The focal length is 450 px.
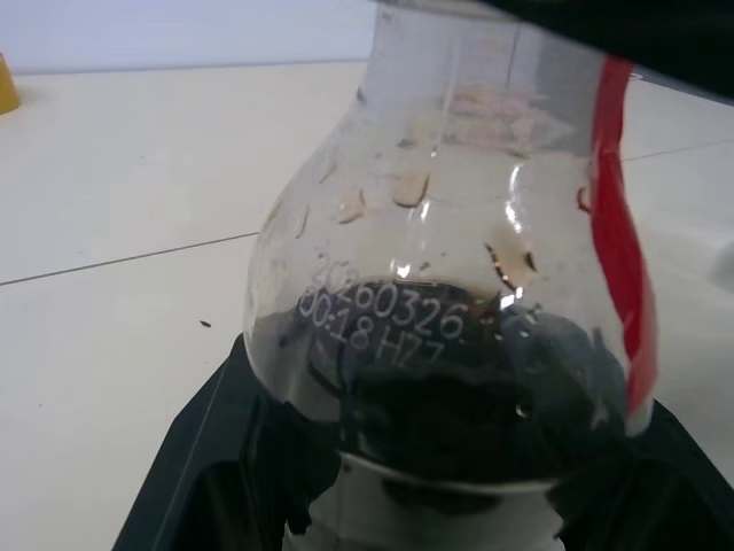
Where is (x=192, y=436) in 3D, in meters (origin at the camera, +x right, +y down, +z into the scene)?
(-0.025, 0.022, 0.063)

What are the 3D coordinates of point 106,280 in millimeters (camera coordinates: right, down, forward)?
(-129, 1, 220)

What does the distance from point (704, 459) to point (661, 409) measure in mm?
11

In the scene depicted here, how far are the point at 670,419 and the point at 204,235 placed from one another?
23.2 cm

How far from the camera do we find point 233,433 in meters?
0.063

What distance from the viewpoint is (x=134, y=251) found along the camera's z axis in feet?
0.784

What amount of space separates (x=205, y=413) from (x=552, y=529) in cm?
5.5

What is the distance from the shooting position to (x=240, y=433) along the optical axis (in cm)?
6.3

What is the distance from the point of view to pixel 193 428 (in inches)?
2.52

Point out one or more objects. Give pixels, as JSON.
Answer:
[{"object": "drink", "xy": [459, 390]}]

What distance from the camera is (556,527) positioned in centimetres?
6.9

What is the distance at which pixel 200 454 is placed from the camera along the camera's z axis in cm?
6.0

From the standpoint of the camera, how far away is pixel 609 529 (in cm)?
6.8

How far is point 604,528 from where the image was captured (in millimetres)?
68
